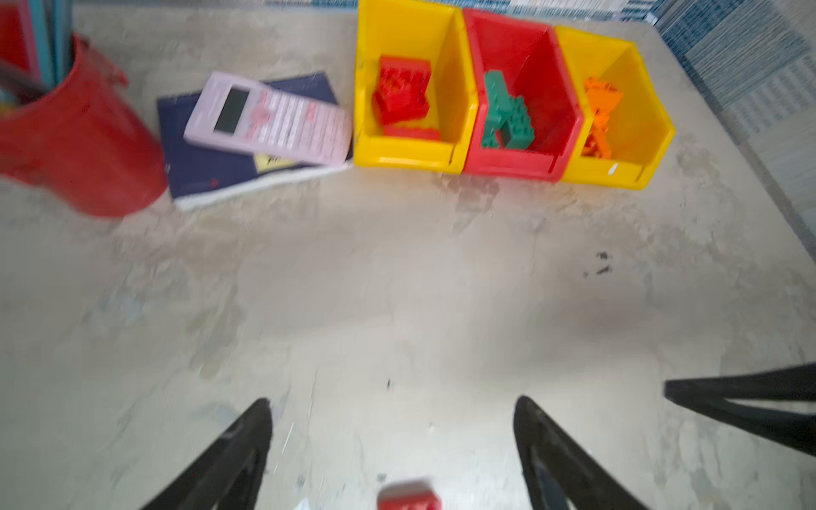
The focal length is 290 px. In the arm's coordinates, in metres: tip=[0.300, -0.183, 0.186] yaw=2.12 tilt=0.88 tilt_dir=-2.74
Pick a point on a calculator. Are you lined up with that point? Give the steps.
Calculator: pixel (247, 117)
Spot straight below the gripper: (353, 390)
Gap right in the image ≈ -0.119 m
Gap up in the image ≈ 0.238 m
Image right, in the arm's axes = (cos(yaw), sin(yaw)) = (cos(2.12), sin(2.12)) = (-0.522, 0.853)
Image up, in the arm's axes = (-sin(yaw), cos(yaw)) = (-0.853, -0.522)
Move = gap right · image right + gap up · image up = -0.119 · (-0.522, 0.853) + 0.238 · (-0.853, -0.522) = (-0.141, -0.226) m
New position = tip + move = (0.300, -0.183) + (-0.141, -0.226) = (0.159, -0.409) m
Length of the move = √((-0.141)² + (-0.226)²) = 0.266 m
Lined up (within 0.02 m)? 0.266 ≥ 0.02, so no
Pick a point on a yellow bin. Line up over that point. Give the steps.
Yellow bin: pixel (409, 29)
Spot straight below the gripper: (353, 390)
Gap right in the image ≈ 0.046 m
Gap up in the image ≈ 0.365 m
Image right, in the arm's axes = (cos(yaw), sin(yaw)) = (cos(2.12), sin(2.12)) = (-0.522, 0.853)
Image up, in the arm's axes = (-sin(yaw), cos(yaw)) = (-0.853, -0.522)
Move = gap right · image right + gap up · image up = 0.046 · (-0.522, 0.853) + 0.365 · (-0.853, -0.522) = (-0.335, -0.151) m
New position = tip + move = (0.300, -0.183) + (-0.335, -0.151) = (-0.035, -0.334) m
Length of the move = √((-0.335)² + (-0.151)²) = 0.367 m
Lined up before the move (within 0.02 m)? 0.367 ≥ 0.02, so no
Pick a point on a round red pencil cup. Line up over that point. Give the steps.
Round red pencil cup: pixel (77, 145)
Spot straight below the gripper: (353, 390)
Gap right in the image ≈ -0.203 m
Gap up in the image ≈ 0.150 m
Image right, in the arm's axes = (cos(yaw), sin(yaw)) = (cos(2.12), sin(2.12)) = (-0.522, 0.853)
Image up, in the arm's axes = (-sin(yaw), cos(yaw)) = (-0.853, -0.522)
Move = gap right · image right + gap up · image up = -0.203 · (-0.522, 0.853) + 0.150 · (-0.853, -0.522) = (-0.022, -0.251) m
New position = tip + move = (0.300, -0.183) + (-0.022, -0.251) = (0.278, -0.434) m
Length of the move = √((-0.022)² + (-0.251)²) = 0.252 m
Lined up before the move (within 0.02 m)? 0.252 ≥ 0.02, so no
